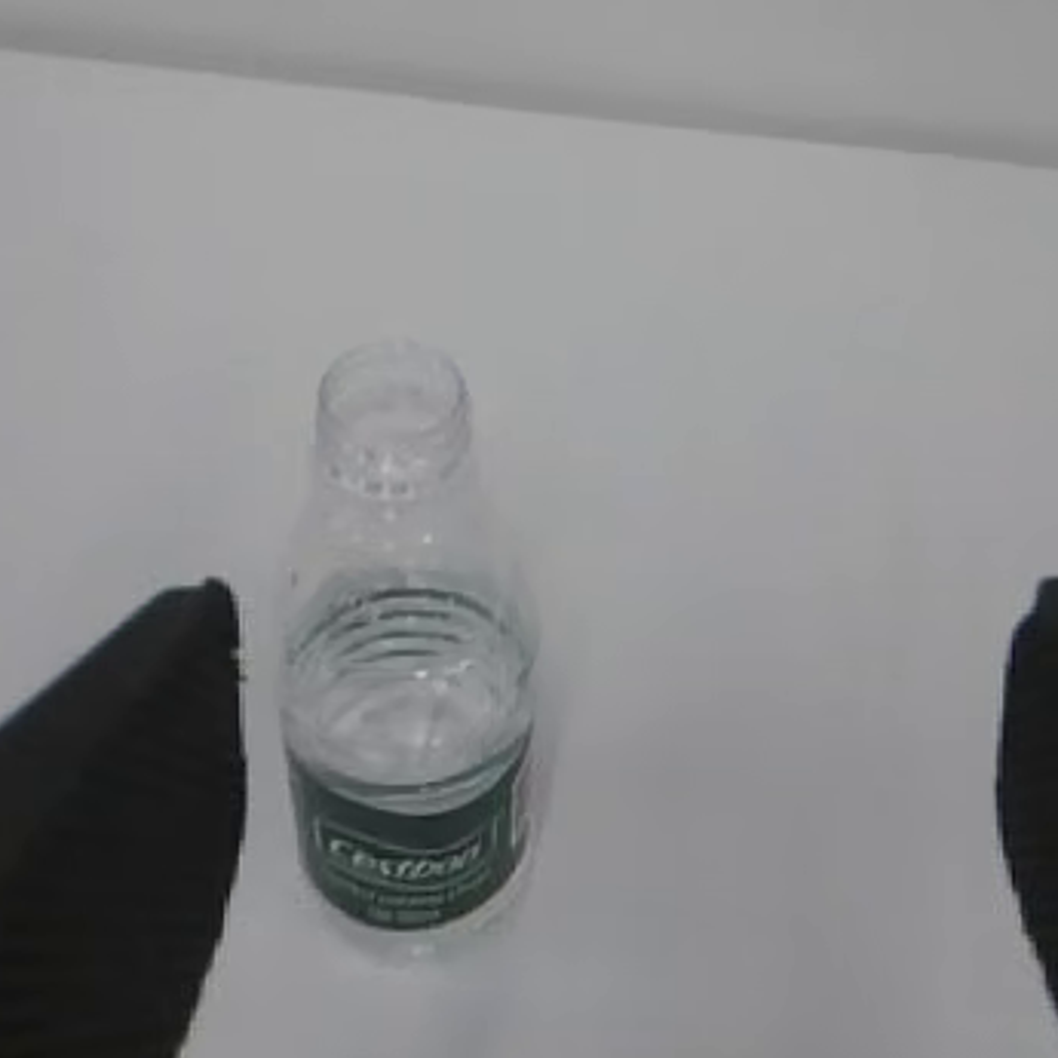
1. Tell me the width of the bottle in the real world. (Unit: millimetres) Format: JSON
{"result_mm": 53}
